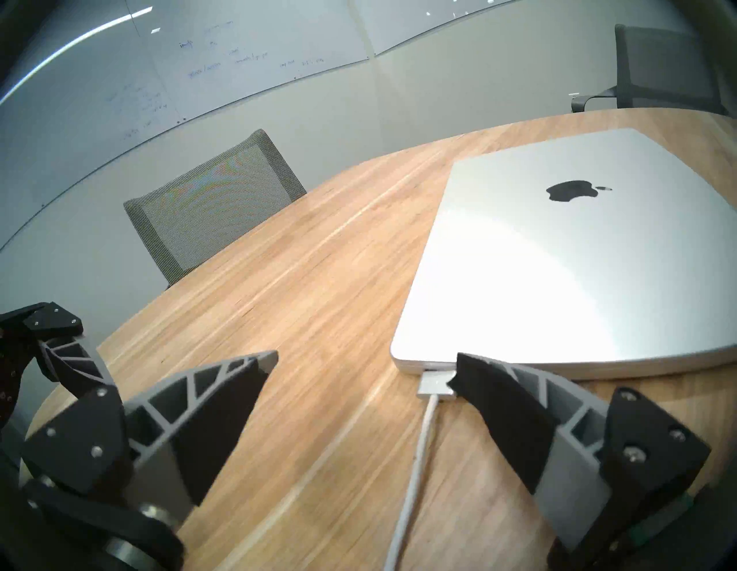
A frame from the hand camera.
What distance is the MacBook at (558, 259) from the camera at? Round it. About 14 centimeters
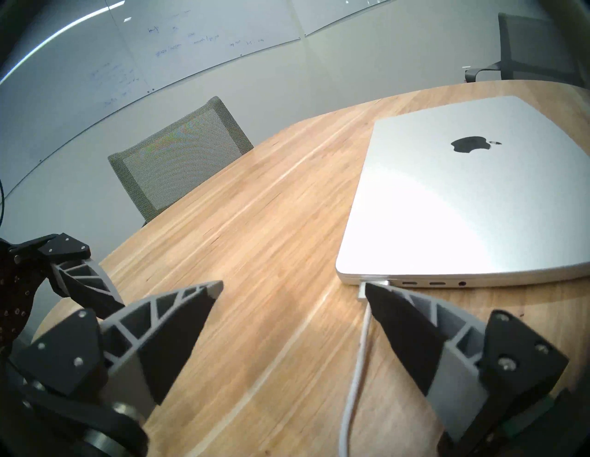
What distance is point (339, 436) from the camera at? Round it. About 8 centimeters
